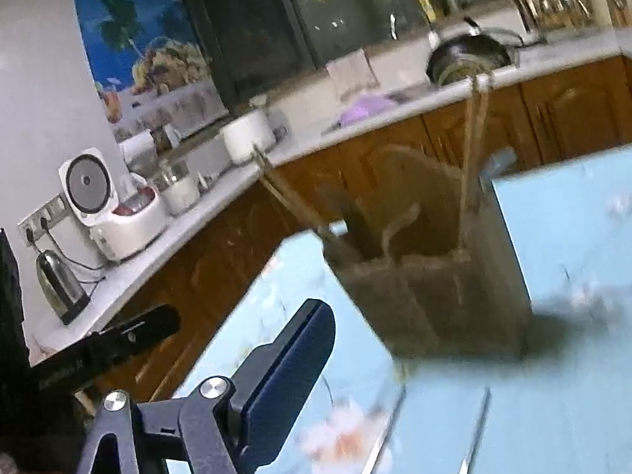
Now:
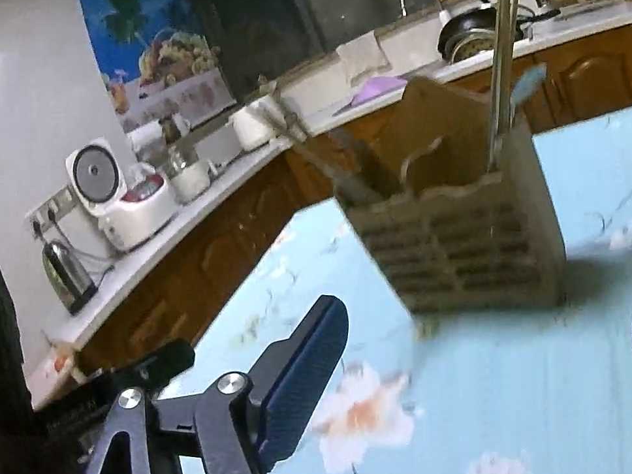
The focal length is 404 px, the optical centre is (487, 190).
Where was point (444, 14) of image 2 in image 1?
[433, 37]
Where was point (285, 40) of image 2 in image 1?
[277, 51]
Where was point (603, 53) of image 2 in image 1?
[588, 83]
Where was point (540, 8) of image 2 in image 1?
[528, 34]
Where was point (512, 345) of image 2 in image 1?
[479, 391]
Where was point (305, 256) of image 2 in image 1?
[294, 288]
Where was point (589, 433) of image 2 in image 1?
[539, 472]
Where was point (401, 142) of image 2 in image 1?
[384, 208]
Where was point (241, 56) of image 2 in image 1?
[233, 65]
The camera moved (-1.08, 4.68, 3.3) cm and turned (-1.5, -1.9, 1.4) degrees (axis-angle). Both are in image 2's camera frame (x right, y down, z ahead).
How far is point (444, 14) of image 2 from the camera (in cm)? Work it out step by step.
In image 1: (433, 37)
Lens distortion: too large to triangulate
Estimated depth ≈ 158.2 cm
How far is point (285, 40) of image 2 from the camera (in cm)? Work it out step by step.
In image 1: (277, 51)
Lens distortion: too large to triangulate
Estimated depth ≈ 196.4 cm
